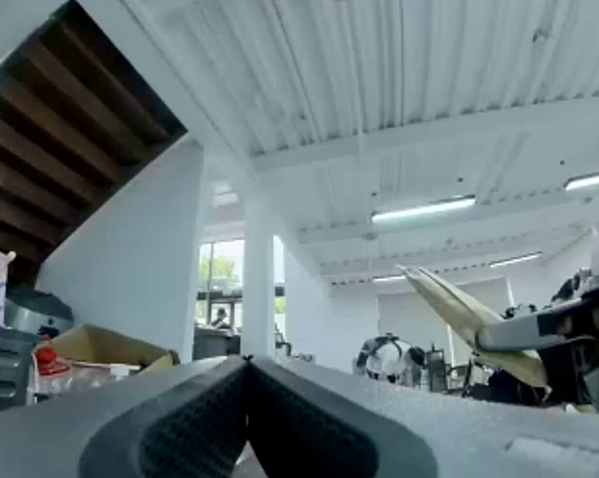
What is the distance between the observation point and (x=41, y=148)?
155.9 centimetres

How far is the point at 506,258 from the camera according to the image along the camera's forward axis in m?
4.931

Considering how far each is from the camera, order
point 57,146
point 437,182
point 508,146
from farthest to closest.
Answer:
point 437,182
point 508,146
point 57,146

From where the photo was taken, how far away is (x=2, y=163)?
142.1 centimetres

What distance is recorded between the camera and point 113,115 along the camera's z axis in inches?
69.33

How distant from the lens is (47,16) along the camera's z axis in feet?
3.188

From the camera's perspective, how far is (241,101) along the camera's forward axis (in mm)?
2129

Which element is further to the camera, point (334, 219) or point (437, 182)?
point (334, 219)

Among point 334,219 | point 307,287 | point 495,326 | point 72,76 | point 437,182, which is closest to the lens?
point 495,326

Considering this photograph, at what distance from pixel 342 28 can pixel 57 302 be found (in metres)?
2.668

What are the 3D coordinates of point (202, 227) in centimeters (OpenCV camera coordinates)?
(-71.3, -8.0, 208.1)

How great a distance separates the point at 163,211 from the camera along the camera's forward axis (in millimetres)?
2066

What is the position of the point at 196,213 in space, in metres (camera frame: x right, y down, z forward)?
(-0.732, -0.175, 2.000)

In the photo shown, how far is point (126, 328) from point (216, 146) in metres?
1.555

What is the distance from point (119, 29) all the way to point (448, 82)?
2392 mm

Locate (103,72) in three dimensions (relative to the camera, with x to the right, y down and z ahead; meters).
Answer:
(-1.234, -1.066, 1.433)

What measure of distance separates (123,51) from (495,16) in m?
2.453

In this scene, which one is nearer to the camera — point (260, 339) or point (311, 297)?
point (260, 339)

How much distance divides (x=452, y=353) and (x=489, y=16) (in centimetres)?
626.9

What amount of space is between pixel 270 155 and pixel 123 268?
168.1cm

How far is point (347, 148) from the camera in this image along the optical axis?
2575mm

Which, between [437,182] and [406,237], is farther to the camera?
[406,237]

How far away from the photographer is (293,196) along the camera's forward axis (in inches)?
138.48
